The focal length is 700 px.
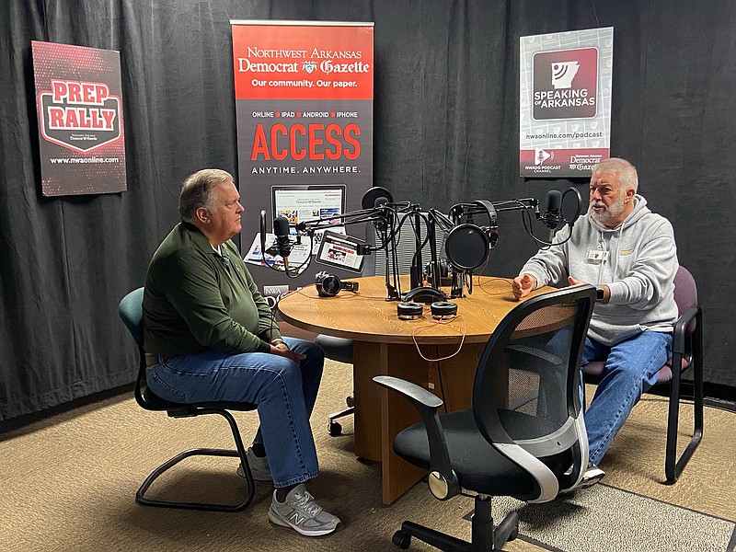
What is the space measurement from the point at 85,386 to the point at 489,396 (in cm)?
264

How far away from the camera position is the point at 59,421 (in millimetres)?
3512

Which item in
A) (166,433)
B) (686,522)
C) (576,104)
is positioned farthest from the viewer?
(576,104)

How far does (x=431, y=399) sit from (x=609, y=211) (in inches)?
63.3

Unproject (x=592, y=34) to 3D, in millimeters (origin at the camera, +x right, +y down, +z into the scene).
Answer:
(1219, -1314, 3830)

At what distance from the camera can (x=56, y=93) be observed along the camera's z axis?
3.41 m

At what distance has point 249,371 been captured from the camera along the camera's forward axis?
238 cm

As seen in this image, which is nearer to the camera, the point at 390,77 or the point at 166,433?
the point at 166,433

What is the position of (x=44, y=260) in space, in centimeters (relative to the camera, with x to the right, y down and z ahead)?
(-159, -7, 345)

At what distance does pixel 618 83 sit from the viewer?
3.82 metres

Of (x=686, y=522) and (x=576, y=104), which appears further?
(x=576, y=104)

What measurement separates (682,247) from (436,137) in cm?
157

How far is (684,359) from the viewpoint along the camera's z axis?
2826 millimetres

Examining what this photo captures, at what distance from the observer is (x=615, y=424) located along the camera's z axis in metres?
2.62

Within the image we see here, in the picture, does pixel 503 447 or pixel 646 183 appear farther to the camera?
pixel 646 183

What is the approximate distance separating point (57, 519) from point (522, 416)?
175 centimetres

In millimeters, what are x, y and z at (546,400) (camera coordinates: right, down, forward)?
(472, 329, 1856)

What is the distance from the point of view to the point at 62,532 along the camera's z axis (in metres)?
2.45

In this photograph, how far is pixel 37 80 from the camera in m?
3.33

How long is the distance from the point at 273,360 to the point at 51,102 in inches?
75.3

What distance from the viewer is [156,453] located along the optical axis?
3.10 m

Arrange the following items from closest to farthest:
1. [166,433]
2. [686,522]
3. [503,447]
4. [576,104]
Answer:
1. [503,447]
2. [686,522]
3. [166,433]
4. [576,104]

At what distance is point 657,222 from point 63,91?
9.28 feet
